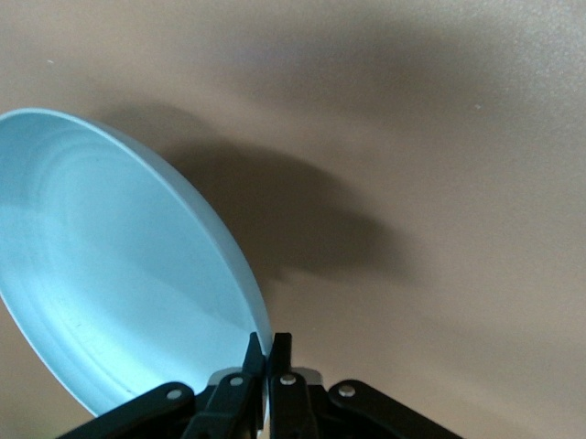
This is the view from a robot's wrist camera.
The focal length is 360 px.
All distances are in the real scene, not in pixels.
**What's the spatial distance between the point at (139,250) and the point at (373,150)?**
13.3 cm.

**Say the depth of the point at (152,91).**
20.1 cm.

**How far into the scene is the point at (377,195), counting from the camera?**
17.9 cm.

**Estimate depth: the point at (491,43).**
13.7 cm.

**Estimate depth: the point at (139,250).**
19.0 cm.

